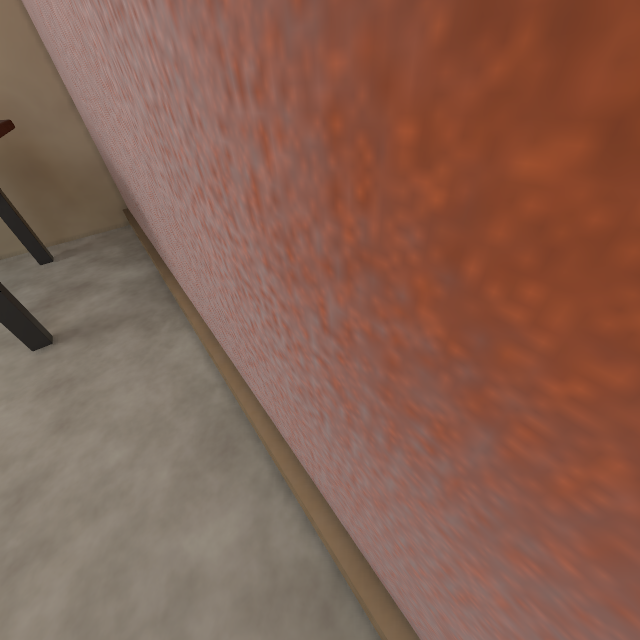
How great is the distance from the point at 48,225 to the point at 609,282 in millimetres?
3452

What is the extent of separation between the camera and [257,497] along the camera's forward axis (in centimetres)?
86.7

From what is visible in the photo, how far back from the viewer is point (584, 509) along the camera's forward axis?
0.410 ft

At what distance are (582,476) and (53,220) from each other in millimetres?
3451

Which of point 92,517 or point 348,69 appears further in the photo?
point 92,517

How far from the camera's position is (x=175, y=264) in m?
1.227

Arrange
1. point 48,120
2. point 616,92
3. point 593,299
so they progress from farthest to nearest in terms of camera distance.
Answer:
point 48,120 → point 593,299 → point 616,92

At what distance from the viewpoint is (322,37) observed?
0.127 m

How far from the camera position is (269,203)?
0.242 m

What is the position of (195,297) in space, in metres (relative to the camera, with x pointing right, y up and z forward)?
(-0.516, 0.093, 1.152)

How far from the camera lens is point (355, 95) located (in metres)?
0.126

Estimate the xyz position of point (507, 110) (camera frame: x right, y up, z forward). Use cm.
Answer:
(5.8, 6.5, 8.6)

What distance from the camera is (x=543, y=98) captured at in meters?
0.078

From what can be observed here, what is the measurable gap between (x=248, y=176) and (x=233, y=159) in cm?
2.9

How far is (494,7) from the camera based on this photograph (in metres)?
0.078

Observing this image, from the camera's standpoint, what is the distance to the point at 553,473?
0.130 meters

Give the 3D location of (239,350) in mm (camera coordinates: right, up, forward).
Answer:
(-229, -87, 792)

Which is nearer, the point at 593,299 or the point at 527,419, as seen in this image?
the point at 593,299

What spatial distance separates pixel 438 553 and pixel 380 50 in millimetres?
393

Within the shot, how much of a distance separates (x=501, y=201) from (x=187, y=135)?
376 millimetres

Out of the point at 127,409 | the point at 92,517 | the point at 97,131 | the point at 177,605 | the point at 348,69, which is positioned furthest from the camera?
the point at 97,131

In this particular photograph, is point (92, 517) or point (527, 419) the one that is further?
point (92, 517)

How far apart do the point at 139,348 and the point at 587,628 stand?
1644mm
